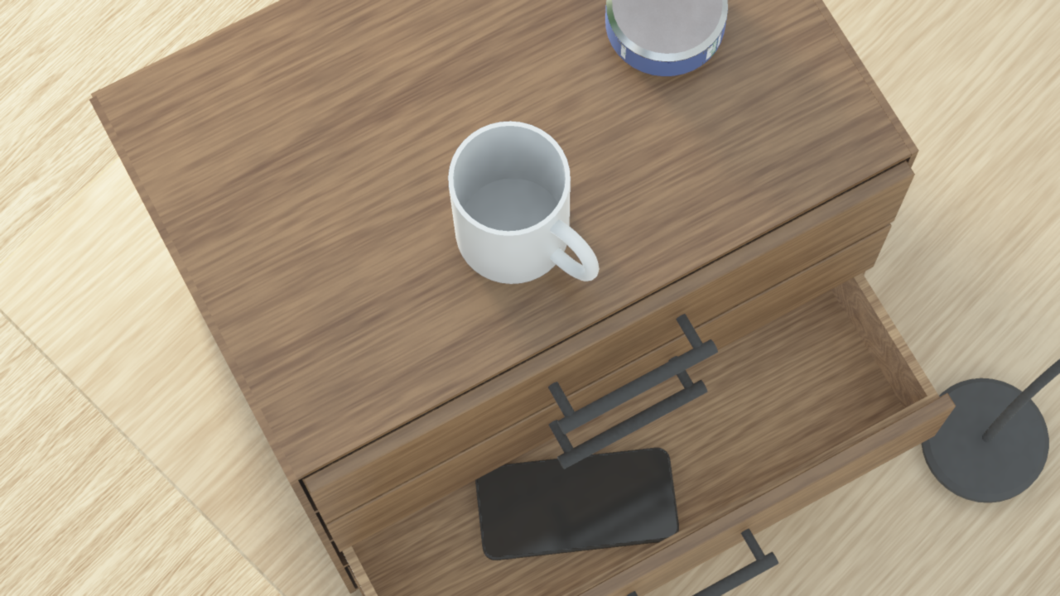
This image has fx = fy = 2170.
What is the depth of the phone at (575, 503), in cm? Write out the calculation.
Real size ≈ 16.1 cm
Endpoints: (478, 514), (674, 493)
Apparent size = √((674 - 478)² + (514 - 493)²) = 197 px
Distance = focal length · real size / apparent size = 2170 · 16.1 / 197 = 177.3 cm
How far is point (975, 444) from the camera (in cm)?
189.4
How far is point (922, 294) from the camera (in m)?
1.954
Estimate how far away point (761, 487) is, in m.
1.700
